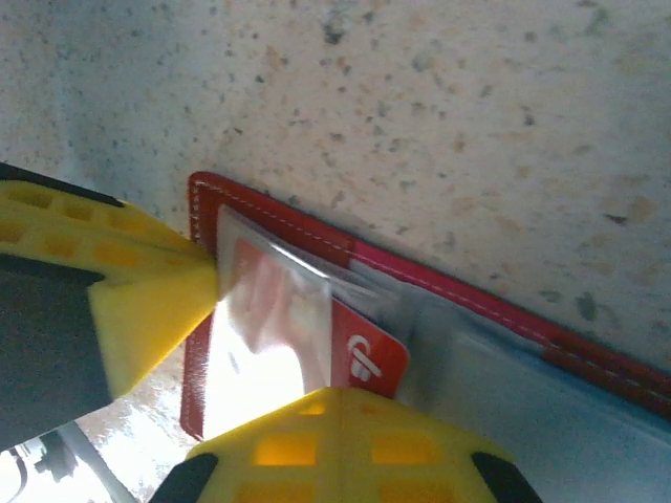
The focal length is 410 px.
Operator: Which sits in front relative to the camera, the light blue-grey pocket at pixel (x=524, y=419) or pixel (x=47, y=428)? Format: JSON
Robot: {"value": "light blue-grey pocket at pixel (x=524, y=419)"}
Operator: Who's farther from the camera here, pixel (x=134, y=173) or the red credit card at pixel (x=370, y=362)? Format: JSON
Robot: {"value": "pixel (x=134, y=173)"}
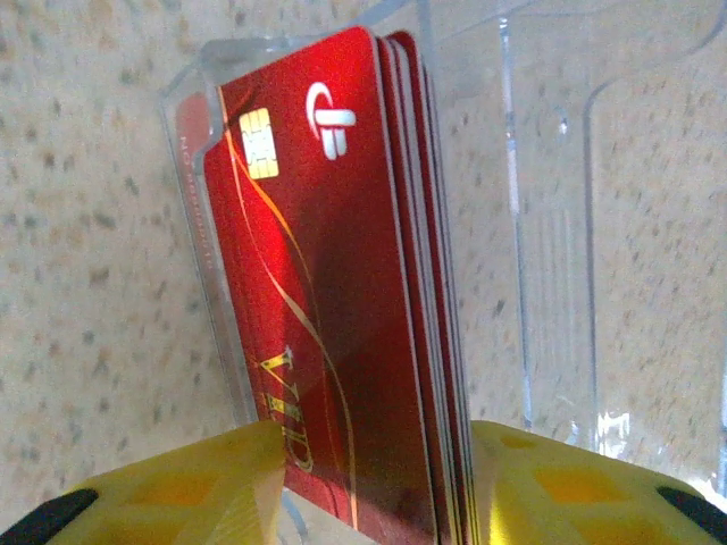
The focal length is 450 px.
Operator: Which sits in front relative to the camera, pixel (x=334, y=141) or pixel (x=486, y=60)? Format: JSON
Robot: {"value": "pixel (x=334, y=141)"}
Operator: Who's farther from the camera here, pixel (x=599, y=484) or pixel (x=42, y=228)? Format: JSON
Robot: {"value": "pixel (x=42, y=228)"}
